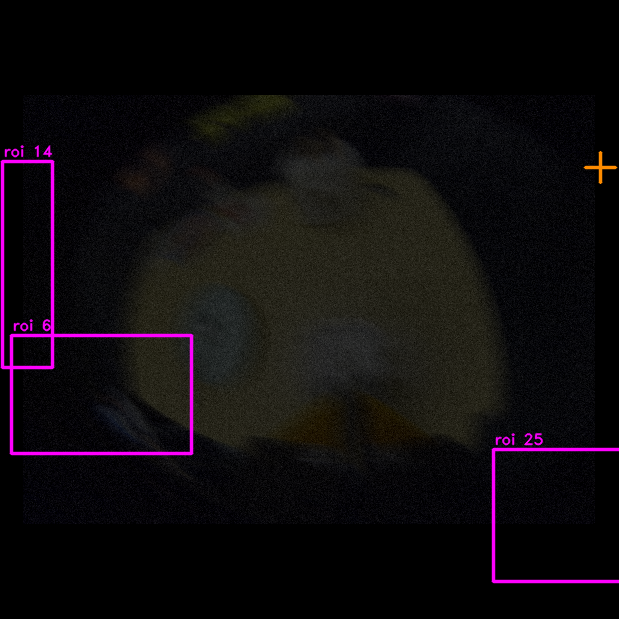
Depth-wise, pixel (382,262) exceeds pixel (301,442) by 23.5 centimetres.
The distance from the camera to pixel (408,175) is 36.6 centimetres.
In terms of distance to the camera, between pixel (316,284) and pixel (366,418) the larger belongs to pixel (316,284).
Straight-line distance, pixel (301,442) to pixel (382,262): 32.0 centimetres.
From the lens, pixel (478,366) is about 20.1 centimetres away.
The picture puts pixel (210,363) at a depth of 33.8 centimetres.
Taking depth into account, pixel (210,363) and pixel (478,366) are 48.8 centimetres apart.
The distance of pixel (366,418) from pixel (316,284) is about 26.9 centimetres.
